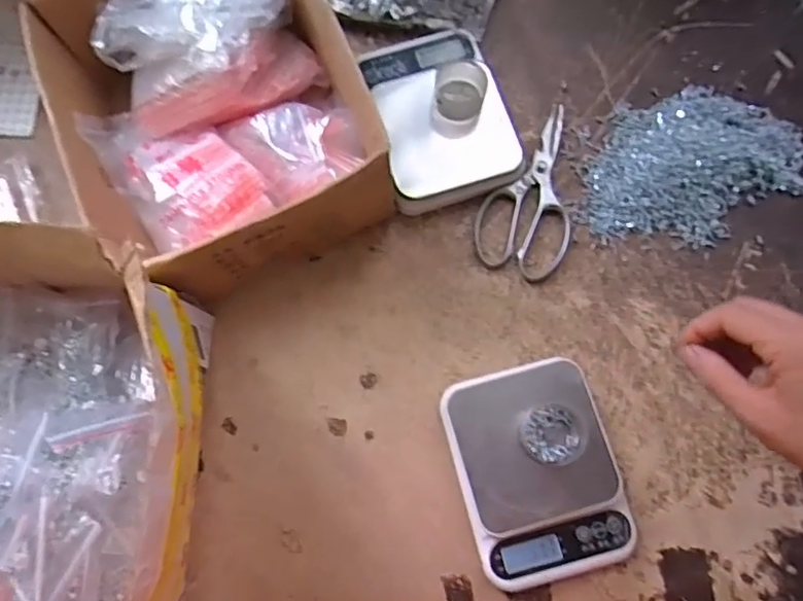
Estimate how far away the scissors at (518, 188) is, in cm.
62.2
